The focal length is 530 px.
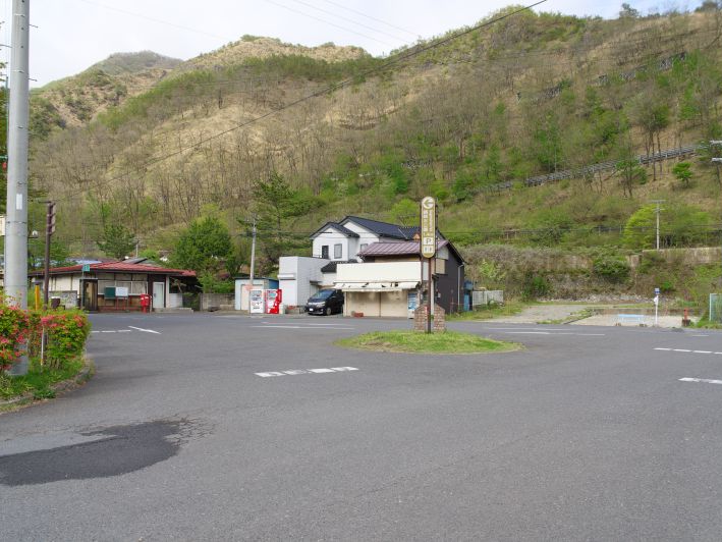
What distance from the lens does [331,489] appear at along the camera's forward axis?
405cm

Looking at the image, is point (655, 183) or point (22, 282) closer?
point (22, 282)

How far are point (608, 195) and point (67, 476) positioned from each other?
64487mm

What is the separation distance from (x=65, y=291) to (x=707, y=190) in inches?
2403

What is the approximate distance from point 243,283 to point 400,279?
52.4 ft

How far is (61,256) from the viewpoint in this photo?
46403 millimetres

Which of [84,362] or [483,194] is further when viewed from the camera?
[483,194]

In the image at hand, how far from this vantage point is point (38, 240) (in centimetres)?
4484

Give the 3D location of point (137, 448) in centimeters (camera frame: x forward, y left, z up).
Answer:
(531, 219, -175)

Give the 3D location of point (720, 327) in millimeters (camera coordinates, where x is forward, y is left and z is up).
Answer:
(25429, -17419, -2737)

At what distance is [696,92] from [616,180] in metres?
17.1

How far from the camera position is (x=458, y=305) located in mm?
38484

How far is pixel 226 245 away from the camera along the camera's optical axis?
53114 mm

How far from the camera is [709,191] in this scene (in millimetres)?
53682

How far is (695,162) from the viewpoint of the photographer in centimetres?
5950

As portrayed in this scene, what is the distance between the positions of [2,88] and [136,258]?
3867 centimetres

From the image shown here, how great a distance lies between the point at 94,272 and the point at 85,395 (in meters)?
38.4

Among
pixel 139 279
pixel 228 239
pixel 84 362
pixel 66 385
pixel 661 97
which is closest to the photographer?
pixel 66 385

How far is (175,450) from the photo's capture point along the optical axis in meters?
5.22

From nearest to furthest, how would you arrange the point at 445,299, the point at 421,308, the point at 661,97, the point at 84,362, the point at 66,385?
the point at 66,385
the point at 84,362
the point at 421,308
the point at 445,299
the point at 661,97

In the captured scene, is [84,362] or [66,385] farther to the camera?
[84,362]

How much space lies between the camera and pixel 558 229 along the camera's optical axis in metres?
53.8

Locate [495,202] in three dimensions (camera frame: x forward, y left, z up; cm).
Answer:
(7130, -1808, 924)
